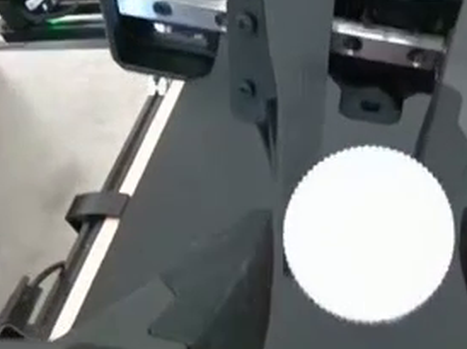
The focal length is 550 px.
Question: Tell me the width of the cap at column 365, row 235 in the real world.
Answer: 2.6 cm

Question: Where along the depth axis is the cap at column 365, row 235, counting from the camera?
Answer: 8.4 cm

